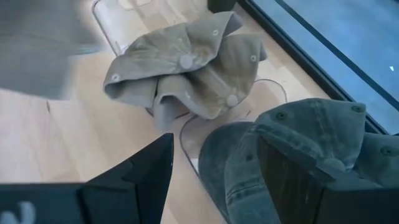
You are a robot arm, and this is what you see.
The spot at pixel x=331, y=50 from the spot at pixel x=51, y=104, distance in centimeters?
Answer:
approx 193.1 cm
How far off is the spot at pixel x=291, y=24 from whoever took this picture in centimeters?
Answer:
Estimated at 173.4 cm.
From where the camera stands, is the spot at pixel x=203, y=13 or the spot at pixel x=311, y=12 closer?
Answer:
The nearer one is the spot at pixel x=203, y=13.
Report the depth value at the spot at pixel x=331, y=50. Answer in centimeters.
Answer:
164.7 cm from the camera.
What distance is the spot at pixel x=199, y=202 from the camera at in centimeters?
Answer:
Its depth is about 31.7 cm.
